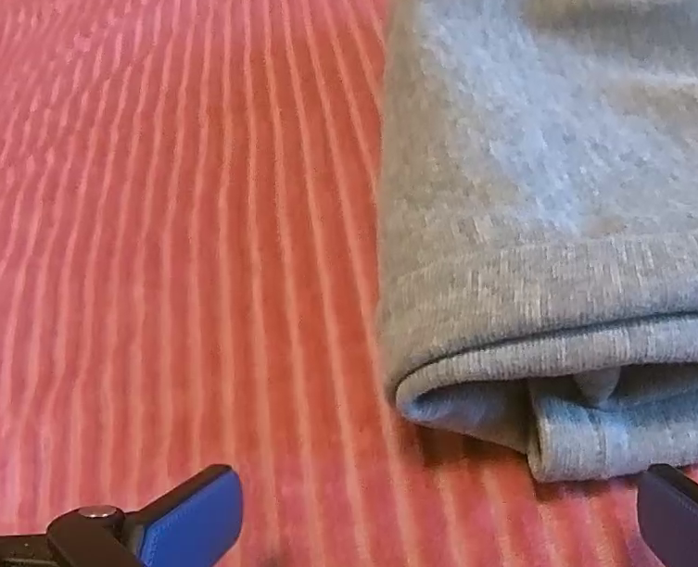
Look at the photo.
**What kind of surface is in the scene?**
A reddish-pink striped fabric

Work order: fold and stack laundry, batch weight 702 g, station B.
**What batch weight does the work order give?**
The work order gives a batch weight of 702 g.

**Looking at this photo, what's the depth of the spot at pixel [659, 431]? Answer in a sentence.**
From where the picture was taken, the spot at pixel [659, 431] is about 18.6 cm away.

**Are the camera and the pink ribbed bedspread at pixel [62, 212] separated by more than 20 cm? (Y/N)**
Y

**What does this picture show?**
A folded grey garment or cloth lies on a reddish-pink striped fabric, with the two jaws of a gripper at the bottom of the view.

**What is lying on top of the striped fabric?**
A folded grey piece of clothing or cloth is lying on the striped fabric.

